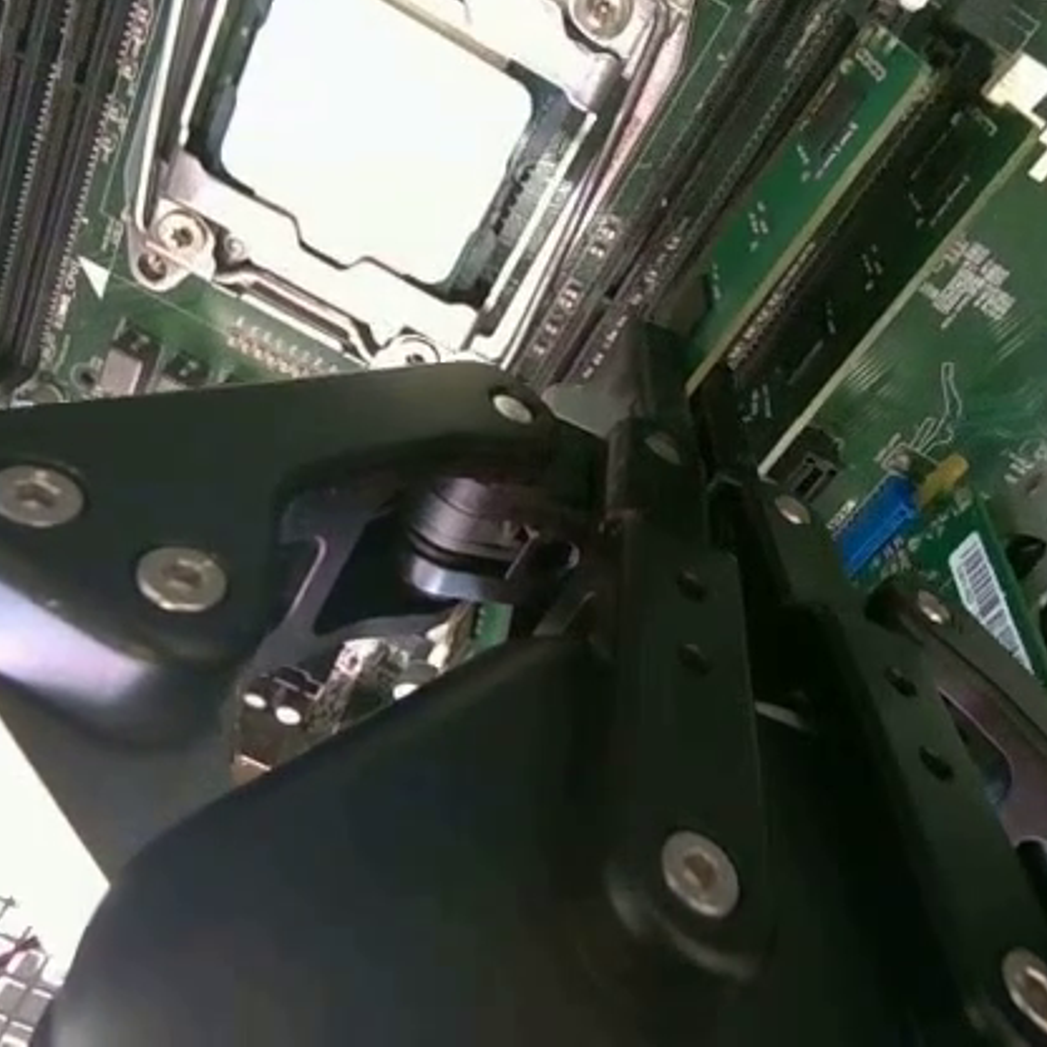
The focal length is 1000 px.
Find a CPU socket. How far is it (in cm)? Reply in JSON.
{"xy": [381, 106], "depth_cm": 15.8}
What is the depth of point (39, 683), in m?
0.069
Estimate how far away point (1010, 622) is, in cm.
14.3
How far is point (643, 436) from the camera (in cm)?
12.9
